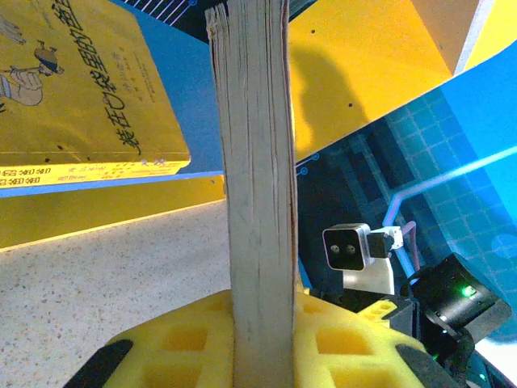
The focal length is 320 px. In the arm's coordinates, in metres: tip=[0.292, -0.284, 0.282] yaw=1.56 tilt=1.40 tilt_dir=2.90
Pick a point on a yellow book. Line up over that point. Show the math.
Yellow book: at (86, 115)
Going straight down, the gripper lands at: (76, 371)
Gap right in the image ~ -0.059 m, ignoring height (the point only appears right of the landing spot because of the viewpoint)
Gap up in the image ~ 0.127 m
Image right, in the arm's axes = (cos(yaw), sin(yaw)) = (cos(1.56), sin(1.56)) = (0.011, 1.000)
Image up, in the arm's axes = (-sin(yaw), cos(yaw)) = (-1.000, 0.011)
Move = gap right * image right + gap up * image up = -0.059 * (0.011, 1.000) + 0.127 * (-1.000, 0.011) = (-0.128, -0.058) m
Target = tip + move = (0.292, -0.284) + (-0.128, -0.058) = (0.164, -0.342) m
Distance to move = sqrt((-0.128)**2 + (-0.058)**2) = 0.141 m
Already lined up (within 0.02 m)? 0.141 >= 0.02, so no
